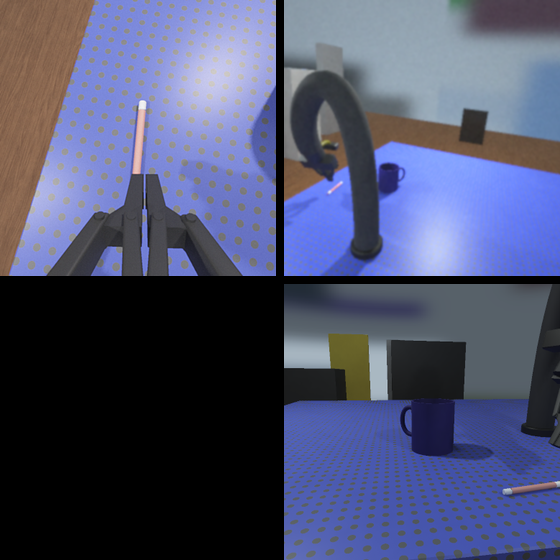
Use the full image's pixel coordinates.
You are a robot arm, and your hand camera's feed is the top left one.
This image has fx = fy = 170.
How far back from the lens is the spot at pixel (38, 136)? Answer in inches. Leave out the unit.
32.7
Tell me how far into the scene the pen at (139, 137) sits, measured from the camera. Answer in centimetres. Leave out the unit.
17.9
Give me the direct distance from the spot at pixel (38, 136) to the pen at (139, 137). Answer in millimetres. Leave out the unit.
813
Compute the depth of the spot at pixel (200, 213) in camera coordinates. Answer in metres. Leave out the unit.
0.173
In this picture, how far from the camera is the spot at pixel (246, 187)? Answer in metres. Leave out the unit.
0.177
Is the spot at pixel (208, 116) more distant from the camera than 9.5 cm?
yes
